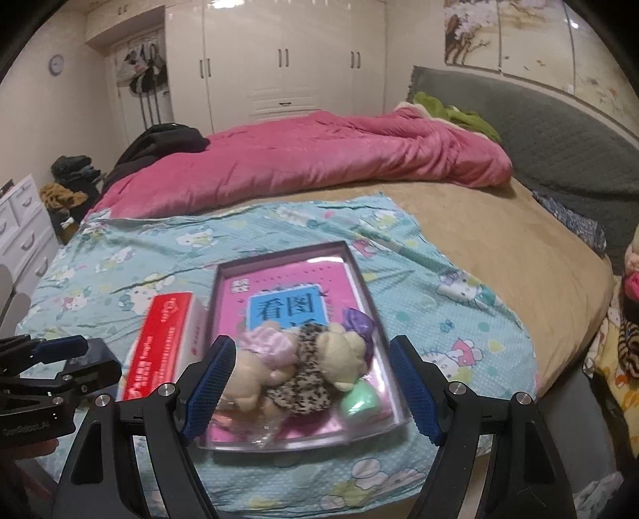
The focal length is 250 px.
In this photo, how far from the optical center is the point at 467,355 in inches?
11.19

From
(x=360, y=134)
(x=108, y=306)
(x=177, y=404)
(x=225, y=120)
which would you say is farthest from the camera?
(x=225, y=120)

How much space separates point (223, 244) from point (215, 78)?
239.4 centimetres

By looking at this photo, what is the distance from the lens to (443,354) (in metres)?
0.30

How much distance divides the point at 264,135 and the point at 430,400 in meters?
1.39

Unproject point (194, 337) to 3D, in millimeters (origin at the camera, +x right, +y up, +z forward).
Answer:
(-147, -79, 271)

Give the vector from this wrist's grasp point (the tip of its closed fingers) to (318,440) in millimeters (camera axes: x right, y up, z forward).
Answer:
(3, -136, 84)

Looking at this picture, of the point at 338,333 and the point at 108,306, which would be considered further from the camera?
the point at 108,306

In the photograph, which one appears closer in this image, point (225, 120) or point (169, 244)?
point (169, 244)

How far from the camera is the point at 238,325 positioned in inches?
13.57

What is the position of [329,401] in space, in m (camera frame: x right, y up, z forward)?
(0.016, -0.131, 0.230)

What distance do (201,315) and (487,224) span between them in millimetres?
718

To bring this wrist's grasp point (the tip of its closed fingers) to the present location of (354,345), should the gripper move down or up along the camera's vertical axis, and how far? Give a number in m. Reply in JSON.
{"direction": "down", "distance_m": 0.036}

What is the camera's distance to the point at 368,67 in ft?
6.62

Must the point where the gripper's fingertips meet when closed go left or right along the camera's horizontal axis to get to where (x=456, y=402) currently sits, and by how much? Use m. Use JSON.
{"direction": "right", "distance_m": 0.047}

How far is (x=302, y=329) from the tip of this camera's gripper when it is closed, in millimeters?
160

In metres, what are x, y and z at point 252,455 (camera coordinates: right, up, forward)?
(-0.069, -0.202, 0.213)

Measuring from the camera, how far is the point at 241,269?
0.42 metres

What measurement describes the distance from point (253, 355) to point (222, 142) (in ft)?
4.18

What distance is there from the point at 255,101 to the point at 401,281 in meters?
2.56

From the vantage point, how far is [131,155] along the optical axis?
0.90m

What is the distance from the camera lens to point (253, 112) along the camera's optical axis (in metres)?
2.13

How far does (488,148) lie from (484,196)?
8.18 inches

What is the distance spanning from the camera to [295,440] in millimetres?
215

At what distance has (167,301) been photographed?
11.19 inches

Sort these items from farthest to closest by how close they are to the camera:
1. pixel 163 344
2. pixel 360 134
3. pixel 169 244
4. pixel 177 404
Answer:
1. pixel 360 134
2. pixel 169 244
3. pixel 163 344
4. pixel 177 404

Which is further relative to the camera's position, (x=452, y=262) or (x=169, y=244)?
(x=169, y=244)
